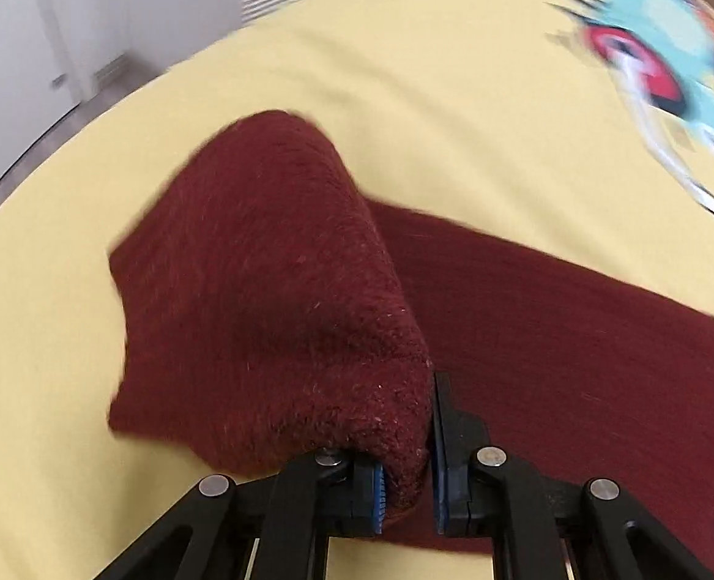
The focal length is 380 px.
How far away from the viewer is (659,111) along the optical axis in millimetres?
308

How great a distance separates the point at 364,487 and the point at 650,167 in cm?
37.0

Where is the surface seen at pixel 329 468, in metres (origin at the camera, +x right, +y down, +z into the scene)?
(-0.007, 0.038, 0.075)

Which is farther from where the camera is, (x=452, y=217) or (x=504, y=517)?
(x=452, y=217)

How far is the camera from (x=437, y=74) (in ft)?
0.881

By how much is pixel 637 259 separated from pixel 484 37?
0.263m

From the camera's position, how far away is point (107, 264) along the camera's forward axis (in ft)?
0.638

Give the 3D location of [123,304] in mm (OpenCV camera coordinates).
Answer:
(-131, 8, 182)

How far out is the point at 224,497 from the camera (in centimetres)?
6.6

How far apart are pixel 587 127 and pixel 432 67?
14.9cm

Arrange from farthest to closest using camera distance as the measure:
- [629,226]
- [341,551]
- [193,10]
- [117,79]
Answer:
1. [117,79]
2. [193,10]
3. [629,226]
4. [341,551]

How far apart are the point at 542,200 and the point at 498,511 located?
222mm

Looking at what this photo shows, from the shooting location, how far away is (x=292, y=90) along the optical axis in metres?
0.248

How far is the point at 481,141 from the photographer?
24.5 centimetres

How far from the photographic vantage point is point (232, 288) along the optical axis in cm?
13.9

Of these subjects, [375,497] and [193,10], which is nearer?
[375,497]

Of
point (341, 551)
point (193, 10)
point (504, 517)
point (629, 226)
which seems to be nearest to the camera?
point (504, 517)

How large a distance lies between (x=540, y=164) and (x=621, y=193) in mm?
80

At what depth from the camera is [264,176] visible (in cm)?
14.5

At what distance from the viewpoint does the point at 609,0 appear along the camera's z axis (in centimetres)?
44.0

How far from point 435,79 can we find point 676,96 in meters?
0.406

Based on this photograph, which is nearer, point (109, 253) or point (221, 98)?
point (109, 253)

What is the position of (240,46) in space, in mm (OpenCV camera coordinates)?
(-111, -212, 274)
